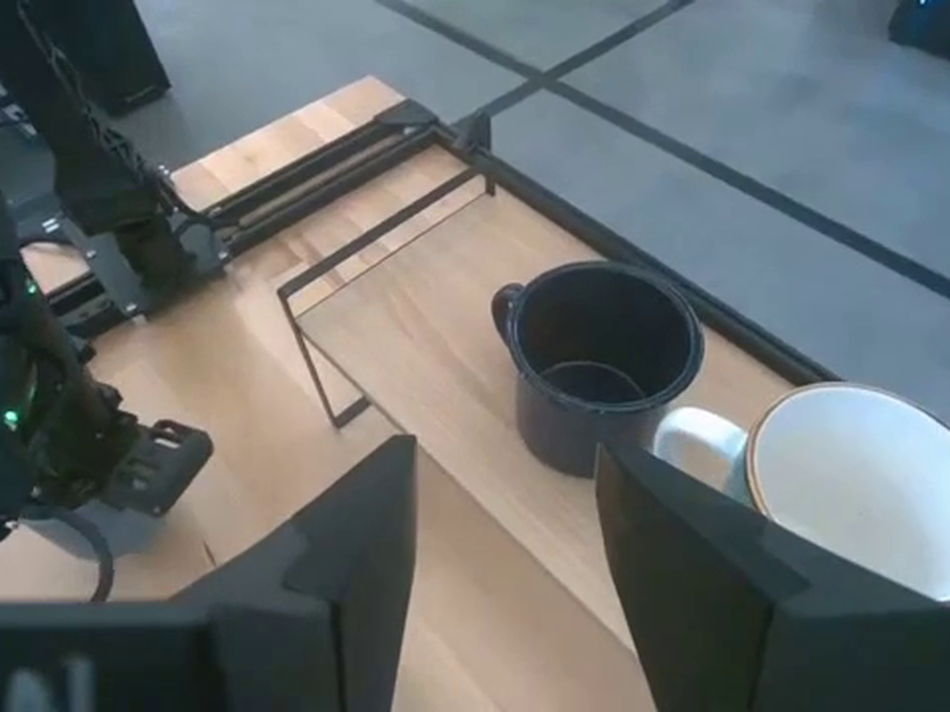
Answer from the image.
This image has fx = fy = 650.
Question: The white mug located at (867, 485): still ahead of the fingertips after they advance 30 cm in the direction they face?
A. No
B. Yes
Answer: A.

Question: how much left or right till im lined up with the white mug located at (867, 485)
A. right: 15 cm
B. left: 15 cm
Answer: A.

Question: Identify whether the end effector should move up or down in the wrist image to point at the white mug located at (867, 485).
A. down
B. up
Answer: A.

